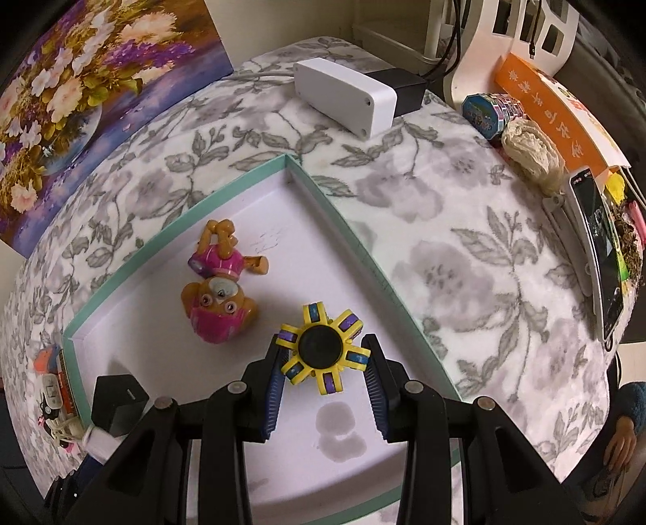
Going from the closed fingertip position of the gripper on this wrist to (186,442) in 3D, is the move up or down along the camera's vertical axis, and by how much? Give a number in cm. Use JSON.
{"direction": "down", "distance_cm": 1.7}

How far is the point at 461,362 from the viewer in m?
0.14

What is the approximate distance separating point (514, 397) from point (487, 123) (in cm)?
26.1

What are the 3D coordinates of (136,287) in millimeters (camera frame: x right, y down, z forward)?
(-165, 9, 176)

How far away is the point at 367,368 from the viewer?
0.10 m

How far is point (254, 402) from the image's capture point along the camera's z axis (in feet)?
0.23

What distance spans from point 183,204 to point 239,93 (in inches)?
6.83

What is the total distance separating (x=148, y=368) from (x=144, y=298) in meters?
0.06

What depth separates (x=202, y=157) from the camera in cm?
20.9

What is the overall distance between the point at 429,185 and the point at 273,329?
0.16m

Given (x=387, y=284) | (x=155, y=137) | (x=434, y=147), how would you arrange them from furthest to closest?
(x=155, y=137) > (x=434, y=147) > (x=387, y=284)

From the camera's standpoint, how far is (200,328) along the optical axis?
127mm

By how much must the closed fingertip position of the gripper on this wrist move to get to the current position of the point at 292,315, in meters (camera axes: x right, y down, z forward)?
(-0.020, -0.012, 0.029)

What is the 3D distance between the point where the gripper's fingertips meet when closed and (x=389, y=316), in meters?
0.05

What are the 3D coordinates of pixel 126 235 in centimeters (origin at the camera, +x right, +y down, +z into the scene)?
(-20.4, -4.4, 19.6)

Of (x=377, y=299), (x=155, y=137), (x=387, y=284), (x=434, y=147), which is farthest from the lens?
(x=155, y=137)

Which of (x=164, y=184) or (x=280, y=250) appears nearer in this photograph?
(x=280, y=250)

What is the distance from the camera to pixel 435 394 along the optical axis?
6.9 cm

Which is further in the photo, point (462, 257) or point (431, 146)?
point (431, 146)

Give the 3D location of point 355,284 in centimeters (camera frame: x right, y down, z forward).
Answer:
(2.2, 0.4, 16.0)

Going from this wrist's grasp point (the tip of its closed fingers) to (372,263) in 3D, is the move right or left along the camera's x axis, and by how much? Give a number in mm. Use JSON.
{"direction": "right", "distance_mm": 27}

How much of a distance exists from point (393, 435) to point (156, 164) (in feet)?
1.04

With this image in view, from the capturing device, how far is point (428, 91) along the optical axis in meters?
0.21

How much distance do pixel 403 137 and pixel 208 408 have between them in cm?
24.2

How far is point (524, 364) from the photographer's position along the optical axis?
0.13 meters

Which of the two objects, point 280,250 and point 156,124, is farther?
point 156,124

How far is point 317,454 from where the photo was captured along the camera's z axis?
0.433 ft
